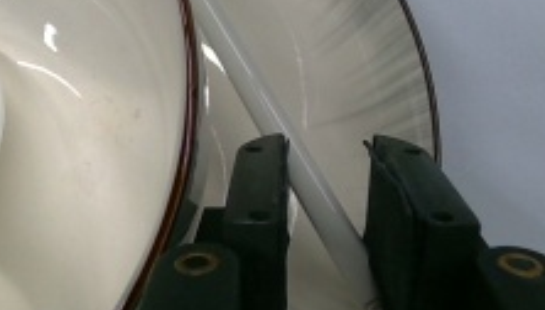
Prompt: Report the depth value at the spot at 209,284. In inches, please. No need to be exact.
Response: 3 inches

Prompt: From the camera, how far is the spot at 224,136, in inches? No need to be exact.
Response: 6 inches

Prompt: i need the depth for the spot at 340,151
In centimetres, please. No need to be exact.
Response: 13 centimetres

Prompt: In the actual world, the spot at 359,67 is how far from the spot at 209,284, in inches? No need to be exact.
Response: 3 inches

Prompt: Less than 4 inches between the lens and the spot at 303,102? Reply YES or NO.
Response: NO

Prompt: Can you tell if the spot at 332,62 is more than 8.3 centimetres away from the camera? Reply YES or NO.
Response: YES

